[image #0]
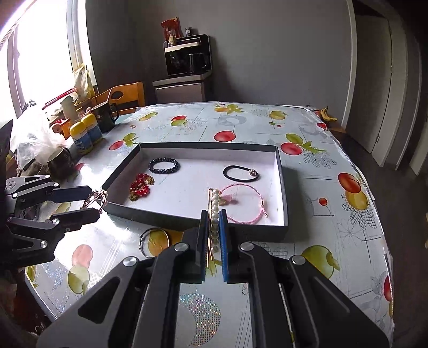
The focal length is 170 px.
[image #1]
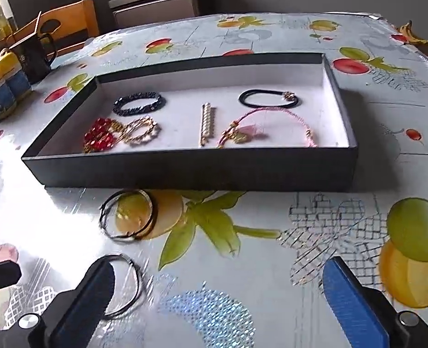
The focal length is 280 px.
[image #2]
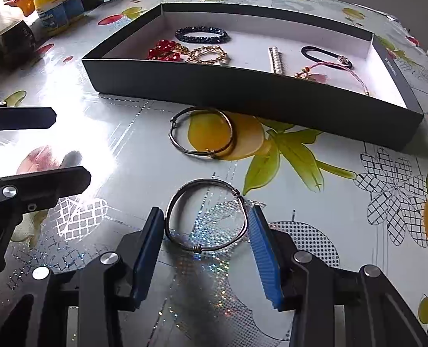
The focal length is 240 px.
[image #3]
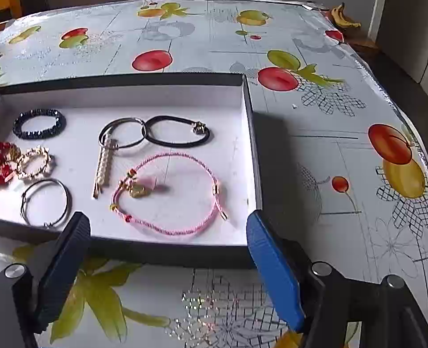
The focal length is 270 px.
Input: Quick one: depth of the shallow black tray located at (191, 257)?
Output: The depth is 15.5 cm.
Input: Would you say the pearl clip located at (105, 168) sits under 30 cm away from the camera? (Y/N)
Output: Y.
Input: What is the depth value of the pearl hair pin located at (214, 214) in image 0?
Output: 13.0 cm or so.
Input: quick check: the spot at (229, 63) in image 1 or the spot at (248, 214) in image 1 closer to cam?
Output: The spot at (248, 214) in image 1, by the look of it.
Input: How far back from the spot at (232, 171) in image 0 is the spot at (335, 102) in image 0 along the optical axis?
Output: Roughly 79.6 cm farther from the camera.
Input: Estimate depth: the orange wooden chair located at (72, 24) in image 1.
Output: That's 74.2 cm.
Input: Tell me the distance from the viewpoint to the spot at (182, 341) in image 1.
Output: Approximately 13.8 cm.
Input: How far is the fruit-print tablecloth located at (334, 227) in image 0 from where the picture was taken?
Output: That's 18.8 cm.
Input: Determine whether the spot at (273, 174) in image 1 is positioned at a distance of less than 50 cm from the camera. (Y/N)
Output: Y.
